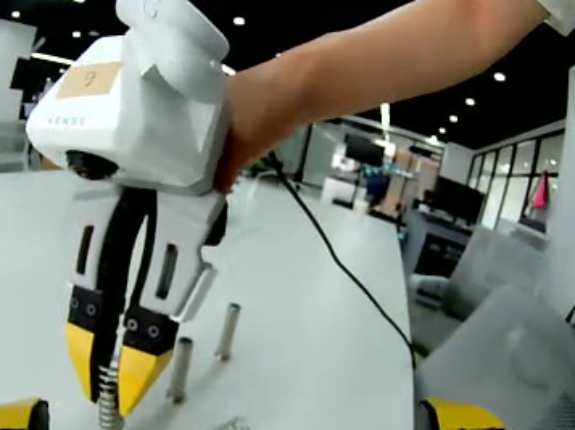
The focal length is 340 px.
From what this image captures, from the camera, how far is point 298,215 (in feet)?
4.128

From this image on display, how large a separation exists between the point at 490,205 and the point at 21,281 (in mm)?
6081

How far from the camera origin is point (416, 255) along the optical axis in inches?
110.17

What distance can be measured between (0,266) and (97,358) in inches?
12.31

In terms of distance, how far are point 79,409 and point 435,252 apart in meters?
2.877

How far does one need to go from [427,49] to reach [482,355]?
290 millimetres

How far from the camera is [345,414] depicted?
27.1 centimetres

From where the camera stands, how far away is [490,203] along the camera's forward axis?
509.5 centimetres

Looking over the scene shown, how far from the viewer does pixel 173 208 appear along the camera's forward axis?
0.150 m

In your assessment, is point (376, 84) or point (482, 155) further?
point (482, 155)

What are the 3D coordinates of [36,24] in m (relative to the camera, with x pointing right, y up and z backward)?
(-4.170, 3.655, -4.169)

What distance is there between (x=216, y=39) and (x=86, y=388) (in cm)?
18.6

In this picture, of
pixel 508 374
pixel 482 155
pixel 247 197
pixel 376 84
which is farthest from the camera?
pixel 482 155

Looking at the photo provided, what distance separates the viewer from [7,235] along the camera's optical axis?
0.410 m

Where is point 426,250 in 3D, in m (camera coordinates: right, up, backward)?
(1.175, -0.262, -2.706)

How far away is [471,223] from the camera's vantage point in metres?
3.044

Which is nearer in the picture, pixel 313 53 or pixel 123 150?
pixel 123 150

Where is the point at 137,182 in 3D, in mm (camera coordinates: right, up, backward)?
(-66, 16, -142)

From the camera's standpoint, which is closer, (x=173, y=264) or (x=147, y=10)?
(x=147, y=10)

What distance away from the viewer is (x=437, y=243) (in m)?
2.678

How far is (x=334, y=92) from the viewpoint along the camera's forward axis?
20.2 cm

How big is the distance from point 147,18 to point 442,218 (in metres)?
3.369

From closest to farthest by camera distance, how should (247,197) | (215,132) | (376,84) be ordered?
(215,132), (376,84), (247,197)
